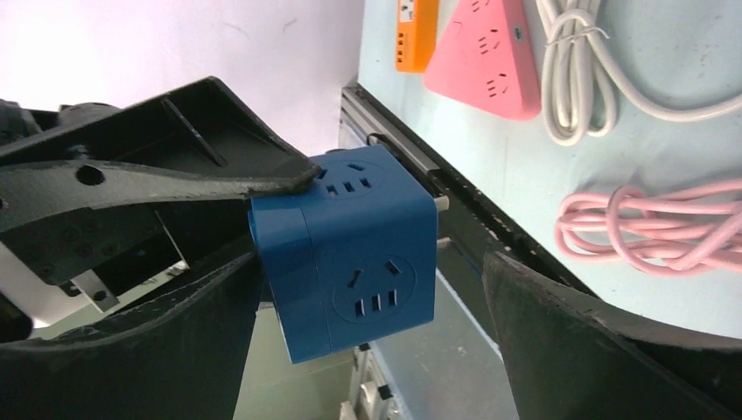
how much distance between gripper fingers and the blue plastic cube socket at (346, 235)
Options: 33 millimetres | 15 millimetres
33 millimetres
